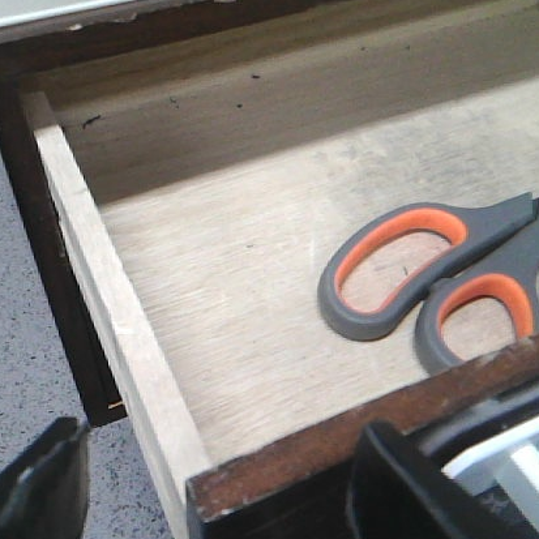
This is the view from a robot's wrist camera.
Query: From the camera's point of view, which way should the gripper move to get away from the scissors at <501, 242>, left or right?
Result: left
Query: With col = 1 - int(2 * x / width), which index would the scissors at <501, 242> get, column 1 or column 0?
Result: column 0
